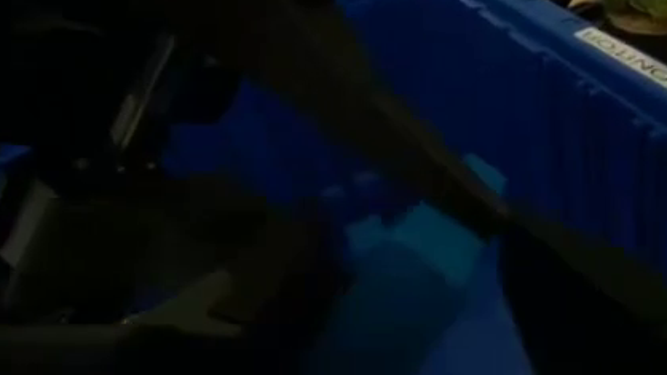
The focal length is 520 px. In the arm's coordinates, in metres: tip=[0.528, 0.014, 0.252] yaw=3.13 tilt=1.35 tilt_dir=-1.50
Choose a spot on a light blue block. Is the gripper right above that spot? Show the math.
Light blue block: at (415, 257)
Spot straight below the gripper: (420, 220)
Gap right in the picture ≈ -0.002 m
Gap up in the picture ≈ -0.011 m
Picture right, in the arm's axes = (cos(yaw), sin(yaw)) = (cos(3.13), sin(3.13)) = (-1.000, 0.012)
Picture up, in the arm's axes = (-sin(yaw), cos(yaw)) = (-0.012, -1.000)
Move = gap right * picture right + gap up * picture up = -0.002 * (-1.000, 0.012) + (-0.011) * (-0.012, -1.000) = (0.002, 0.011) m
New position = tip + move = (0.528, 0.014) + (0.002, 0.011) = (0.530, 0.025) m
Distance to move = sqrt(0.002^2 + 0.011^2) = 0.011 m
Lined up (within 0.02 m)? 0.011 < 0.02, so yes
